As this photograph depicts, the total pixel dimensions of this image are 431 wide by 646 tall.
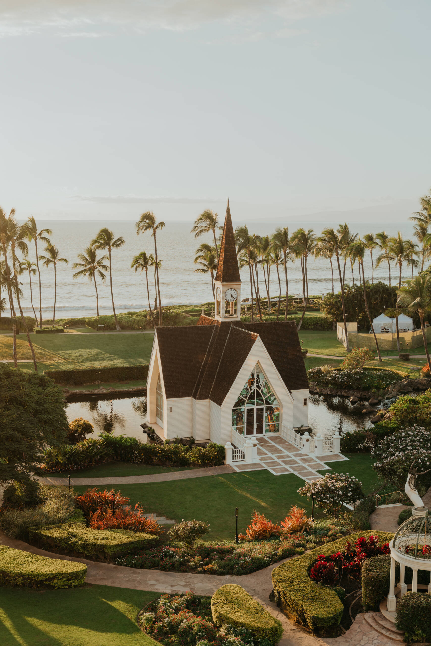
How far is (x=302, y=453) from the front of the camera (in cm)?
3269

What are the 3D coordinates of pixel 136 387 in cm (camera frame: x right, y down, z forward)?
(-680, 557, 4859)

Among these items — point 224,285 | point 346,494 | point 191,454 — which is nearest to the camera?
point 346,494

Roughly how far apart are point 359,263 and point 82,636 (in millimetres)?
54791

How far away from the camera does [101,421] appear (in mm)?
40500

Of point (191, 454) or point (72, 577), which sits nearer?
point (72, 577)

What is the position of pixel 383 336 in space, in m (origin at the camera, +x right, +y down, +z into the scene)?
(18.21, 1.46, 61.16)

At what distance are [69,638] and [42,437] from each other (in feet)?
34.0

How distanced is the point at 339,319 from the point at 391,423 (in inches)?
1619

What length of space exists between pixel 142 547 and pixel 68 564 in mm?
3204

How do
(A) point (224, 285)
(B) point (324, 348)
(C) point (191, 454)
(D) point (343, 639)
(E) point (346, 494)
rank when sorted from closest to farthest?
1. (D) point (343, 639)
2. (E) point (346, 494)
3. (C) point (191, 454)
4. (A) point (224, 285)
5. (B) point (324, 348)

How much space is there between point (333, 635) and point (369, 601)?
145 cm

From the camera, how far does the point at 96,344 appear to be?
204 ft

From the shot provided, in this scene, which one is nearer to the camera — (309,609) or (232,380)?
(309,609)

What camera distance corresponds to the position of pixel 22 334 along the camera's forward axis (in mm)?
67562

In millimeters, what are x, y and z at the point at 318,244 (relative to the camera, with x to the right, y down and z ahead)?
(11166, -8512, 61500)

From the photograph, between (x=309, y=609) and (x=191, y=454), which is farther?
(x=191, y=454)

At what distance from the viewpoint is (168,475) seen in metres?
29.8

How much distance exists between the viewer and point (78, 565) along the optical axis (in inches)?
697

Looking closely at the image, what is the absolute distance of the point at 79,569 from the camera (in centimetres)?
1748

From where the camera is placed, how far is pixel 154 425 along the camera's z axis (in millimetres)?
38188

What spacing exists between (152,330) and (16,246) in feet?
91.0

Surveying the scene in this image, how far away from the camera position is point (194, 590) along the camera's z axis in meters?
17.6
